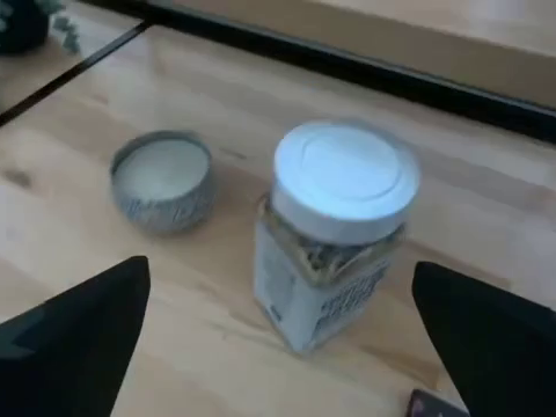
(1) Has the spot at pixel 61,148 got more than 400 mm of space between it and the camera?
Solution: No
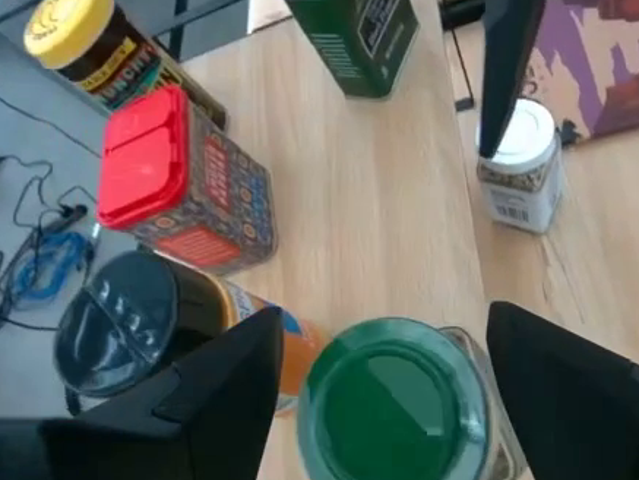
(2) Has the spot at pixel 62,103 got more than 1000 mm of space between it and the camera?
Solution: Yes
